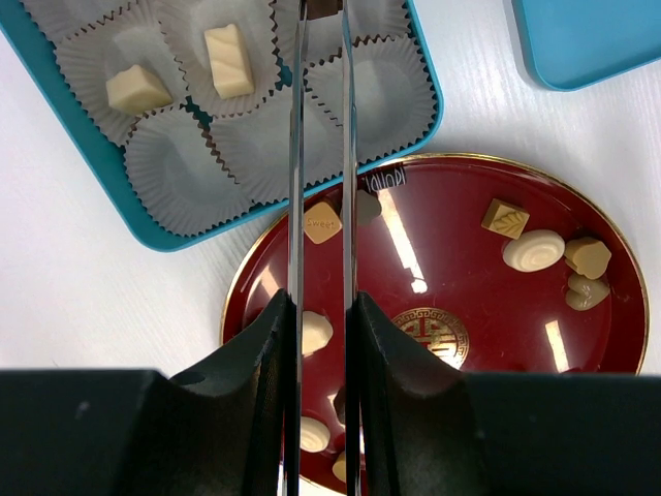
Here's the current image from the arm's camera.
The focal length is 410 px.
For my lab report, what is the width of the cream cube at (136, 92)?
3.0 centimetres
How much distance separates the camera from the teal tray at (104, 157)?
23.0 centimetres
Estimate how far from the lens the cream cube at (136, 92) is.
22.9 centimetres
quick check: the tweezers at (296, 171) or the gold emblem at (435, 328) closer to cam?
The tweezers
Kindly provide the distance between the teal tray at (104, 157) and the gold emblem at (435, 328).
24.9 centimetres
